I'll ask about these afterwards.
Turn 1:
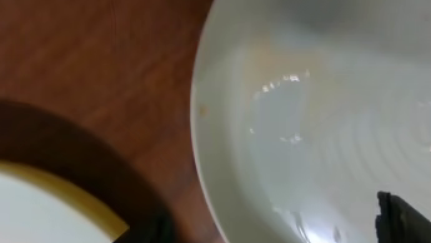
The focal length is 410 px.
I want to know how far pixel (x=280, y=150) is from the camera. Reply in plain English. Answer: Around 157 millimetres.
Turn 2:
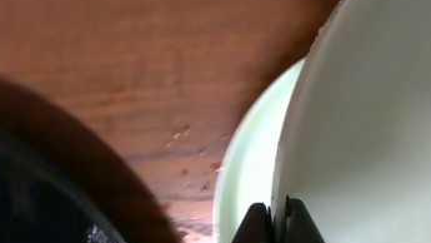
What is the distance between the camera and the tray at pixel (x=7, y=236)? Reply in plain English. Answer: I'd estimate 255 millimetres.
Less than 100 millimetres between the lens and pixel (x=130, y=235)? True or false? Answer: false
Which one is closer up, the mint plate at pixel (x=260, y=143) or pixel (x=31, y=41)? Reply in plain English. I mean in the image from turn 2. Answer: It looks like the mint plate at pixel (x=260, y=143) is nearer.
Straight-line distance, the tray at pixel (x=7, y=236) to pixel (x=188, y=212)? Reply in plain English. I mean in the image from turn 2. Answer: Somewhere around 107 millimetres.
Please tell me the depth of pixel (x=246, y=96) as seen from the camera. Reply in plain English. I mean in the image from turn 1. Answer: That's 155 millimetres.
